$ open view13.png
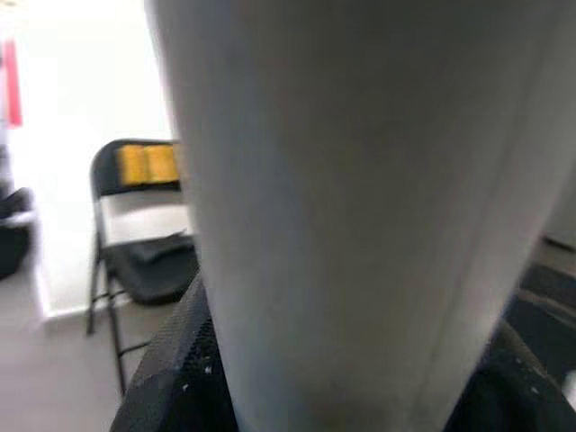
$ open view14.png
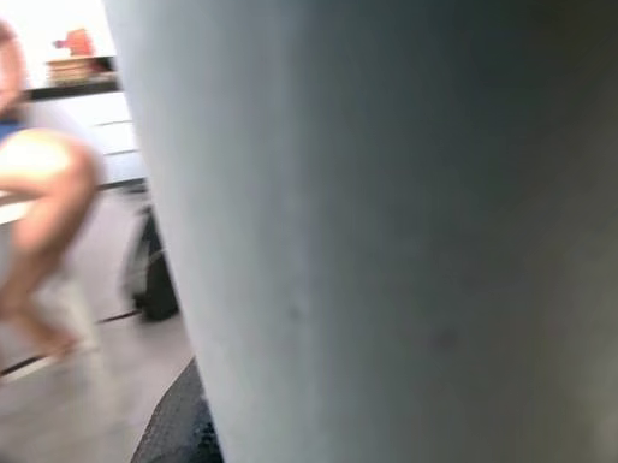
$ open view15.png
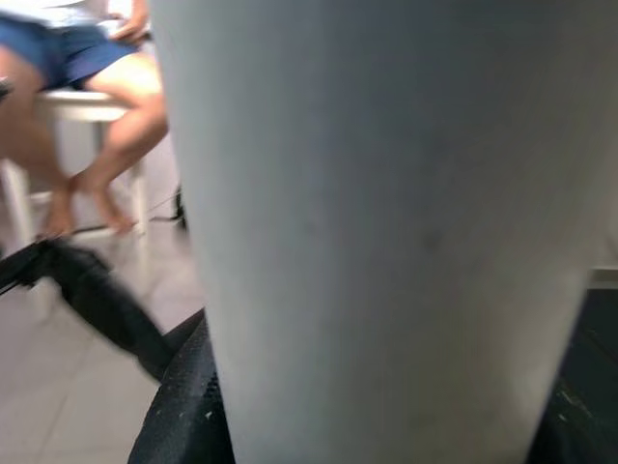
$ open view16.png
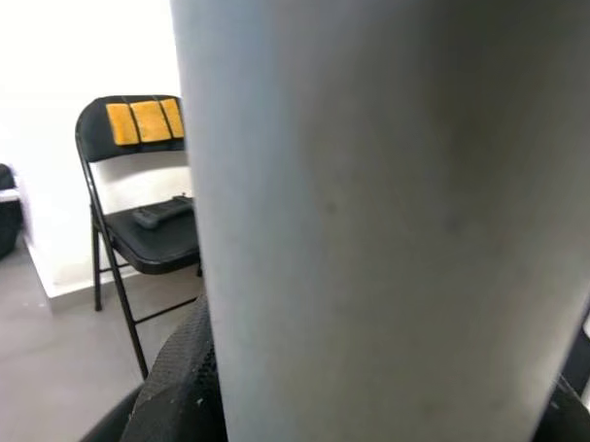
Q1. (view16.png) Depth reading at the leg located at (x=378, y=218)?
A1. Roughly 49 millimetres.

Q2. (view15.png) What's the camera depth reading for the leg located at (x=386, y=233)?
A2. Somewhere near 48 millimetres.

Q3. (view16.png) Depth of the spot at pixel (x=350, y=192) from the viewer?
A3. I'd say 49 millimetres.

